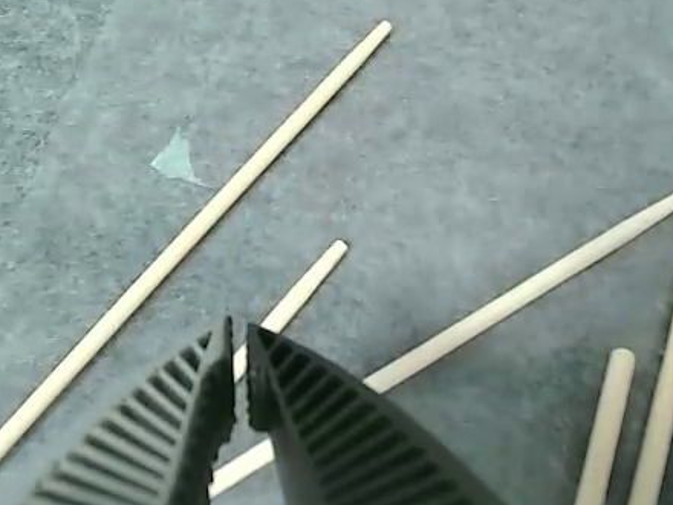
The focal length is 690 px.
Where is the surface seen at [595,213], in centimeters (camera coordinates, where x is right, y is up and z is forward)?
(7.5, 1.1, 20.5)

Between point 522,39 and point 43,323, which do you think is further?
point 522,39

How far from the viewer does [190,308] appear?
0.652 feet

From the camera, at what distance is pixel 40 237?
207mm

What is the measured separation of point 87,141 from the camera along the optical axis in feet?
0.716

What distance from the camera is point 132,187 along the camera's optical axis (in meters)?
0.212

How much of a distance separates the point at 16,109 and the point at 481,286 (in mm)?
160

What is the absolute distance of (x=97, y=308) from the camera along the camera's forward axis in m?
0.199

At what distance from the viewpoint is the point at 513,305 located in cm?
19.6

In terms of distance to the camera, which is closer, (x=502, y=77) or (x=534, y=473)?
(x=534, y=473)

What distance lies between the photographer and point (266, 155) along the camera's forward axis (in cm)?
21.2

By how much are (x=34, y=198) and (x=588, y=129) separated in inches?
6.79

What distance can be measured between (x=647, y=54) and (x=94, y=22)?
0.184 m

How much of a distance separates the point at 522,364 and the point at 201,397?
0.365ft

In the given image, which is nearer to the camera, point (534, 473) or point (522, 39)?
point (534, 473)

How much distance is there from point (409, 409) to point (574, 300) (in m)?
0.055

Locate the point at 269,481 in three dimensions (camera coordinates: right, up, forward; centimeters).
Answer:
(-1.8, -6.0, 18.3)

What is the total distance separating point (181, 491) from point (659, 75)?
7.76 inches

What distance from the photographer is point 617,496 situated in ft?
0.592

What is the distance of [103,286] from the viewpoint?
202 millimetres

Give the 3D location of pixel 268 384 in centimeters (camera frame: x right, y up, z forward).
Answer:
(-1.1, -2.2, 11.5)
